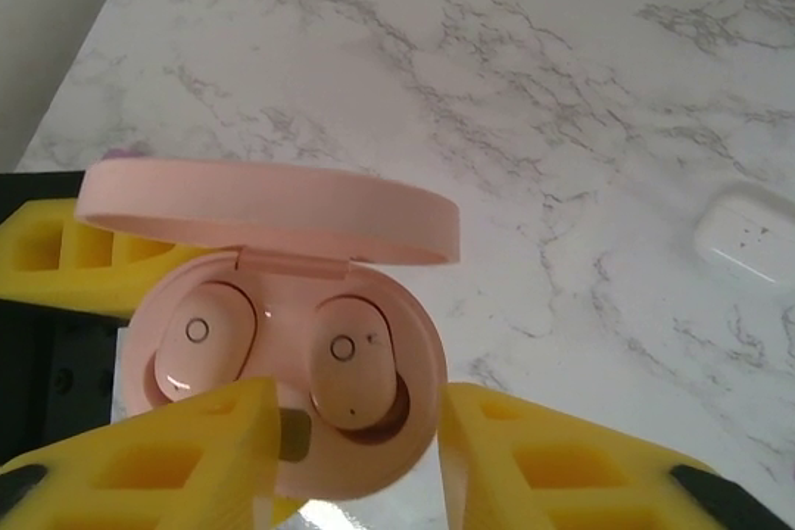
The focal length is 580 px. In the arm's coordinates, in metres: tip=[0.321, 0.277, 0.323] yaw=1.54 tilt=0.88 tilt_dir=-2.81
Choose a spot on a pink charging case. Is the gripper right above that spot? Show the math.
Pink charging case: at (284, 215)
Going straight down, the gripper lands at: (362, 404)
Gap right in the image ≈ 0.004 m
Gap up in the image ≈ 0.022 m
Image right, in the arm's axes = (cos(yaw), sin(yaw)) = (cos(1.54), sin(1.54)) = (0.031, 1.000)
Image up, in the arm's axes = (-sin(yaw), cos(yaw)) = (-1.000, 0.031)
Move = gap right × image right + gap up × image up = 0.004 × (0.031, 1.000) + 0.022 × (-1.000, 0.031) = (-0.022, 0.005) m
Target = tip + move = (0.321, 0.277) + (-0.022, 0.005) = (0.299, 0.282) m
Distance to move = √((-0.022)² + 0.005²) = 0.023 m
Lined up (within 0.02 m)? 0.023 ≥ 0.02, so no
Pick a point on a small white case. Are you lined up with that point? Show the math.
Small white case: at (757, 240)
Going straight down, the gripper lands at: (362, 404)
Gap right in the image ≈ 0.121 m
Gap up in the image ≈ 0.087 m
Image right, in the arm's axes = (cos(yaw), sin(yaw)) = (cos(1.54), sin(1.54)) = (0.031, 1.000)
Image up, in the arm's axes = (-sin(yaw), cos(yaw)) = (-1.000, 0.031)
Move = gap right × image right + gap up × image up = 0.121 × (0.031, 1.000) + 0.087 × (-1.000, 0.031) = (-0.083, 0.124) m
Target = tip + move = (0.321, 0.277) + (-0.083, 0.124) = (0.238, 0.401) m
Distance to move = √((-0.083)² + 0.124²) = 0.149 m
Lined up (within 0.02 m)? 0.149 ≥ 0.02, so no
